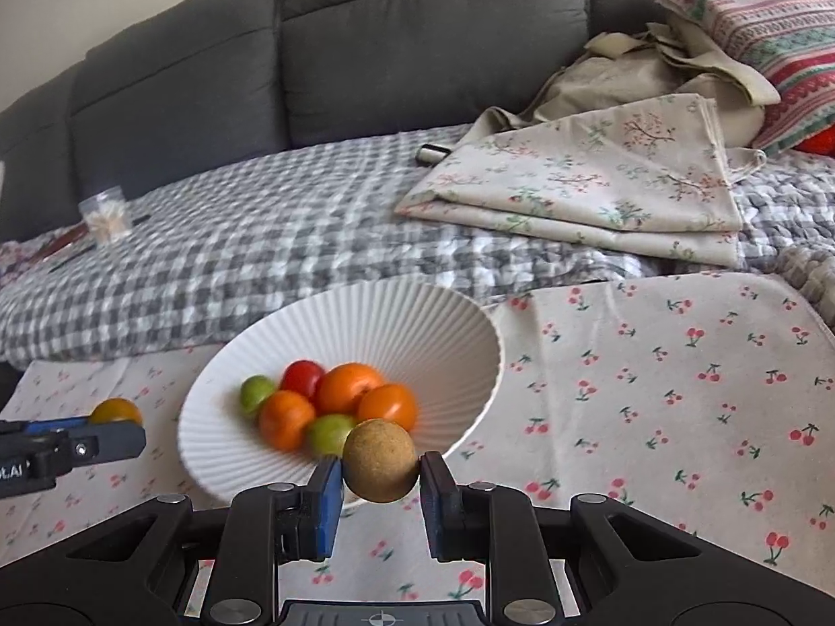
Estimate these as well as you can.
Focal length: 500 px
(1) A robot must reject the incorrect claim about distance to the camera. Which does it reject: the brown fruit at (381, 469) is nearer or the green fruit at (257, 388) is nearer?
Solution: The green fruit is nearer.
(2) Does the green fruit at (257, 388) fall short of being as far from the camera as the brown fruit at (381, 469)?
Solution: No.
